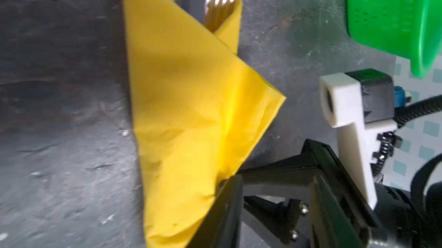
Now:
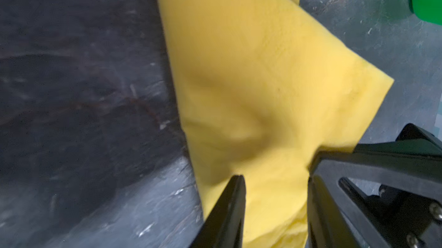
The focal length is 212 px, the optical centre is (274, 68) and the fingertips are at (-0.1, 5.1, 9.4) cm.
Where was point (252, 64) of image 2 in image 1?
[189, 92]
